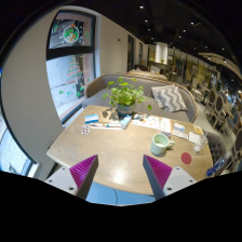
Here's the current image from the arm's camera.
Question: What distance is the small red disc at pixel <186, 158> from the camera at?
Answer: Maybe 45.8 centimetres.

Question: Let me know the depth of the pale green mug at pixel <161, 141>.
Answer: About 54.4 centimetres.

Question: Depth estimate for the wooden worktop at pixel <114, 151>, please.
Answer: 51.6 centimetres, roughly.

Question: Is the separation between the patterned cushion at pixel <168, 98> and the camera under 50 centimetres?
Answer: no

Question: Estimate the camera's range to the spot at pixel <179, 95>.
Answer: 126.4 centimetres or so.

